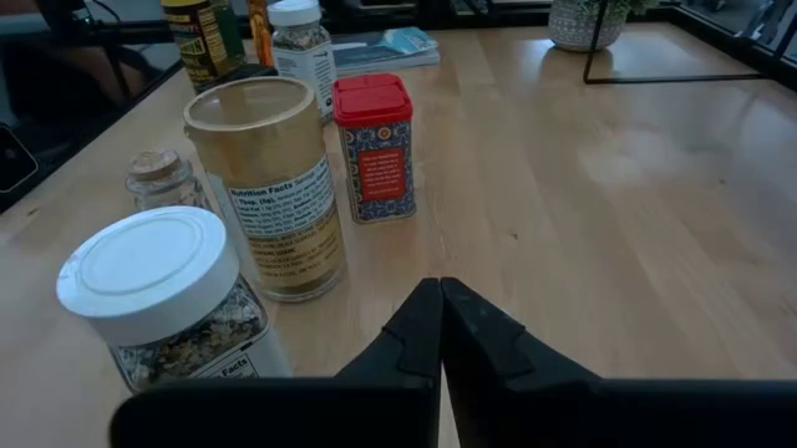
Query: Do I correct left or right to get aligned with the gold-lidded jar at (253,128)?
Result: left
Query: Horizontally speaking, is the white-lidded jar at (153,285) right of the tool tip? True or false?
Result: false
Query: Up or down in the image to point at the gold-lidded jar at (253,128)?
Result: up
